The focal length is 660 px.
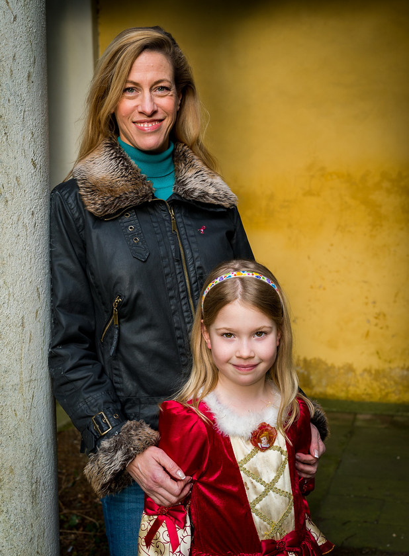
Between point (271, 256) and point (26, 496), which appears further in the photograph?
point (271, 256)

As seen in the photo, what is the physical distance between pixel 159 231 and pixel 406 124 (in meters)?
3.58

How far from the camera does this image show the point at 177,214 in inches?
91.7

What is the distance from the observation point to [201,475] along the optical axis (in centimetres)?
206

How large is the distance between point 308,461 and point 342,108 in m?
3.78

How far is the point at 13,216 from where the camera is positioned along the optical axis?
2.06 m

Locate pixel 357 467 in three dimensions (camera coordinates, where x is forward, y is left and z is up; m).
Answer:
(4.57, -1.06, -1.32)

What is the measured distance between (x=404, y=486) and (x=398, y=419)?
1203 millimetres

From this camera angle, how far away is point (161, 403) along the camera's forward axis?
216 cm

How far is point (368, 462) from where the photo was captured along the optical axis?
15.2 feet

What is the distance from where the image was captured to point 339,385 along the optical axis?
222 inches

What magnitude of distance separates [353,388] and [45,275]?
3.96 meters

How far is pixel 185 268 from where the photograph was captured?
228 centimetres

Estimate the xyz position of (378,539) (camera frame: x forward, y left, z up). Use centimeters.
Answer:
(360, -95, -143)

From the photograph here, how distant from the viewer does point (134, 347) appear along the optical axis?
2203 millimetres

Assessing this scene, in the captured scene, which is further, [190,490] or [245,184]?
[245,184]

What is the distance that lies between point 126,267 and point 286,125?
12.1 ft

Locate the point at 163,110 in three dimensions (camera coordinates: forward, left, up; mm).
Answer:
(2301, 145, 585)

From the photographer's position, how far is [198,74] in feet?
18.4

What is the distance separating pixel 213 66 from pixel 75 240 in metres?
3.78
